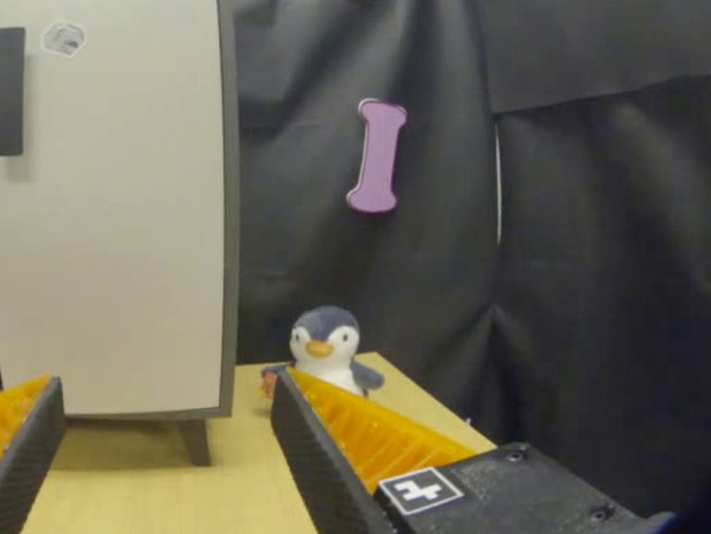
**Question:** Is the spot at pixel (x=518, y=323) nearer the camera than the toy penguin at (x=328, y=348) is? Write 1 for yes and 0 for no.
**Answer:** 0

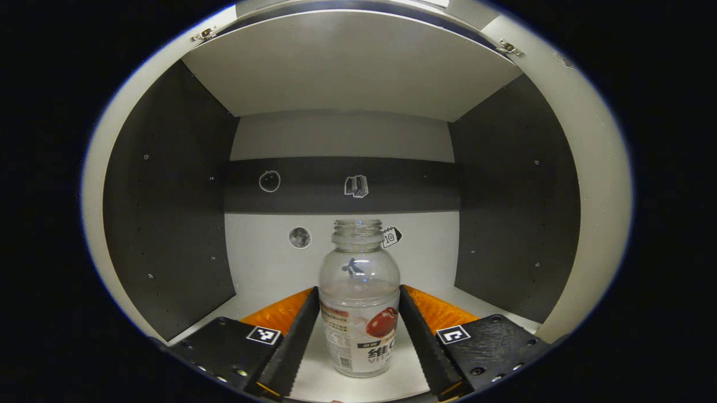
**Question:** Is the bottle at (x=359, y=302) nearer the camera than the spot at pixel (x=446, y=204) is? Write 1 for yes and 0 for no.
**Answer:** 1

